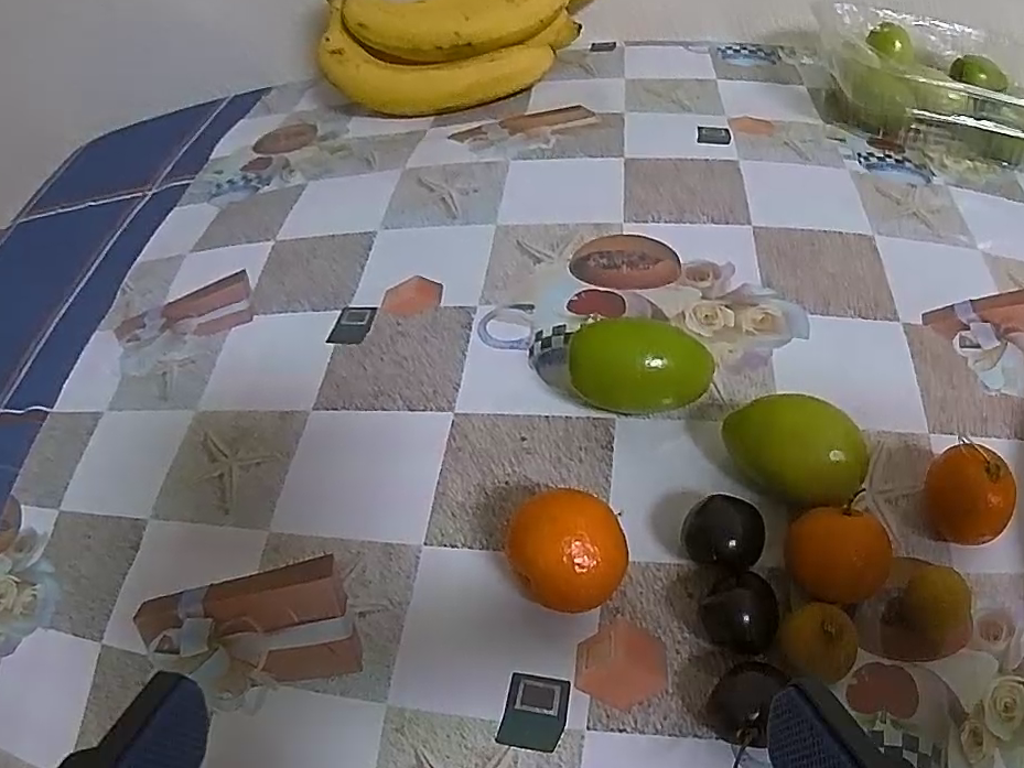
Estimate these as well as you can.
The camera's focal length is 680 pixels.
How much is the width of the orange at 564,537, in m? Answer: 0.036 m
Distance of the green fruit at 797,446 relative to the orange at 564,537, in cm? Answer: 8.5 cm
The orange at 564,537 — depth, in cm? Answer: 20.4 cm
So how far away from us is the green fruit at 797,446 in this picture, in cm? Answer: 20.9 cm
